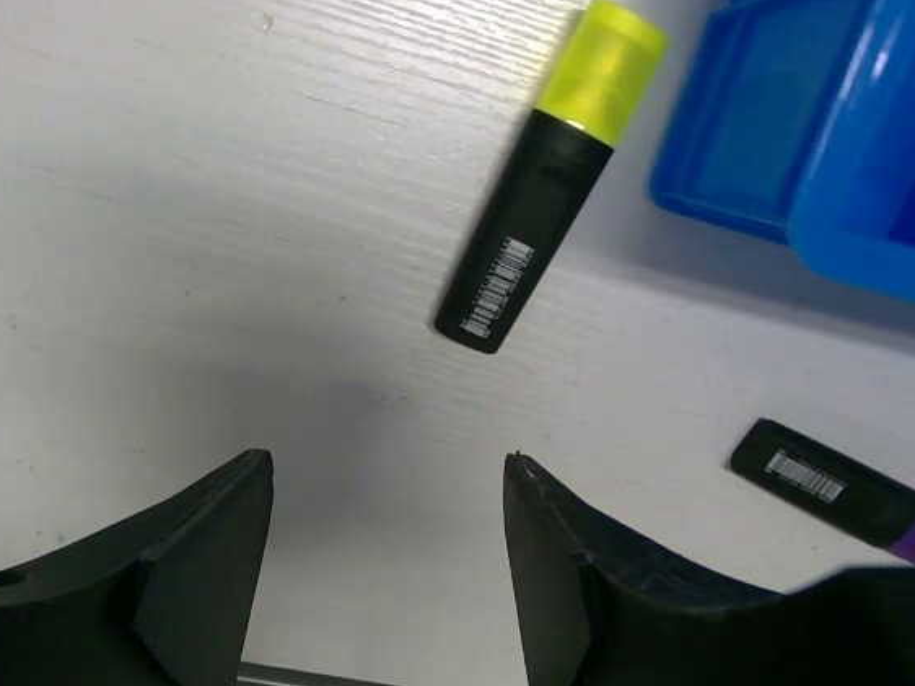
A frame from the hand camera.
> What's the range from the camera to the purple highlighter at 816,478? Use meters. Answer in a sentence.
Relative to the camera, the purple highlighter at 816,478 sits at a depth of 0.237 metres.
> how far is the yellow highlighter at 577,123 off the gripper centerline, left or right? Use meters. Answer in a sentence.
The lateral offset of the yellow highlighter at 577,123 from the gripper fingertips is 0.053 metres right.
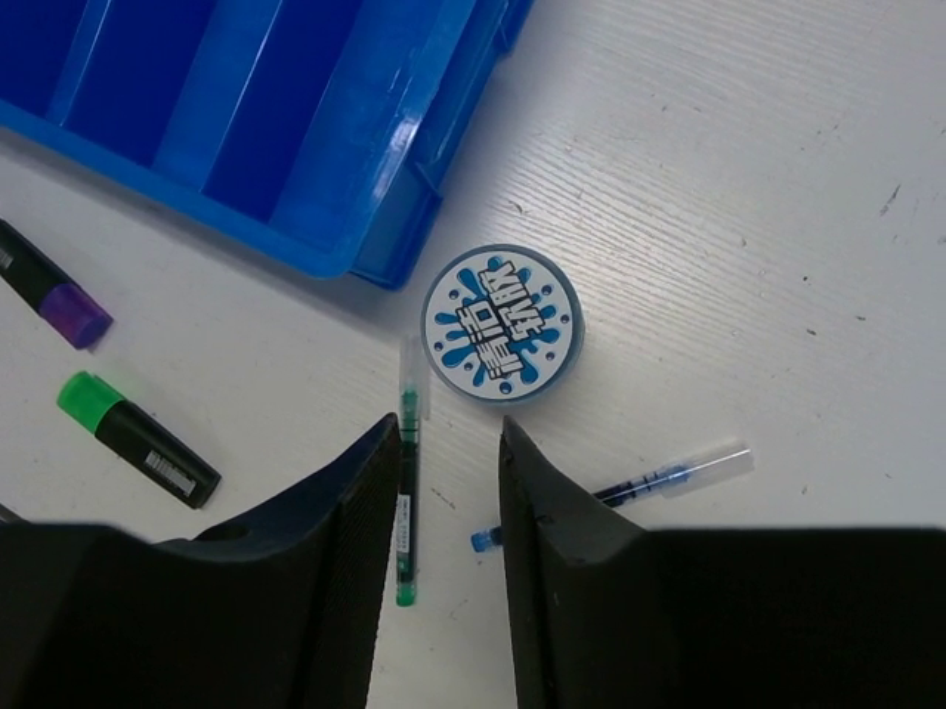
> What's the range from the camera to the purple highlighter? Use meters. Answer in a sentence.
Relative to the camera, the purple highlighter sits at a depth of 0.335 metres.
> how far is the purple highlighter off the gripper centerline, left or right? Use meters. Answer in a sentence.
The lateral offset of the purple highlighter from the gripper fingertips is 0.253 metres left.
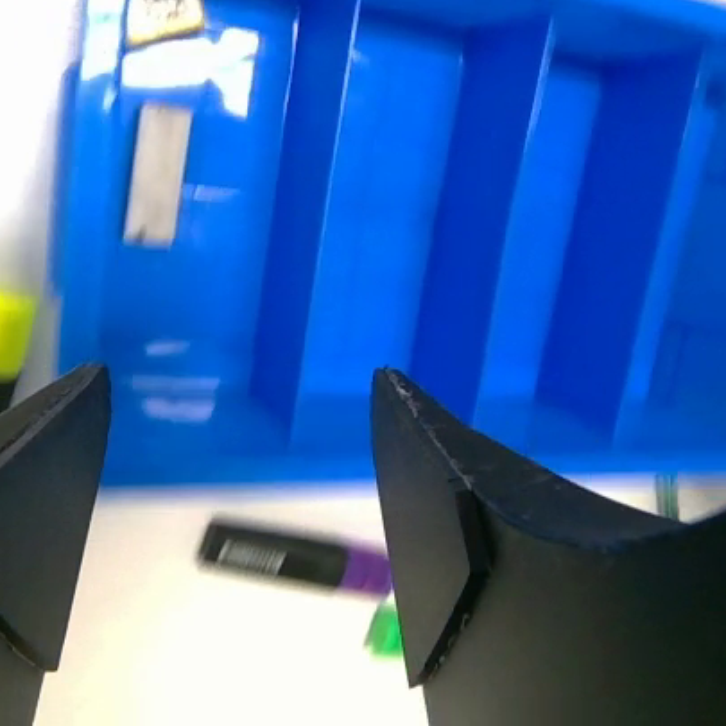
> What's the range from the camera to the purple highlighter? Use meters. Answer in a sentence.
Relative to the camera, the purple highlighter sits at a depth of 0.339 metres.
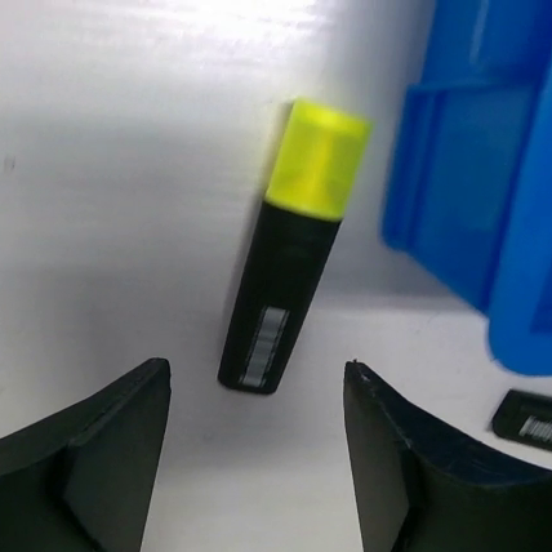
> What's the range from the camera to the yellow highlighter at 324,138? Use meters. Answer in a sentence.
Relative to the camera, the yellow highlighter sits at a depth of 0.154 metres.
